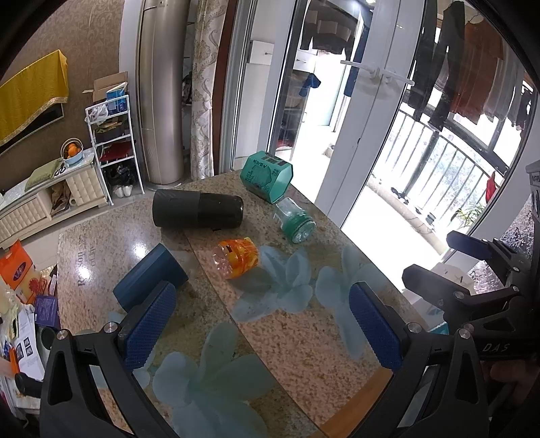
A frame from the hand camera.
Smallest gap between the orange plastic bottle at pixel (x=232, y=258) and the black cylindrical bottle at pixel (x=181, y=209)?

0.062 m

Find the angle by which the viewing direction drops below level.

44 deg

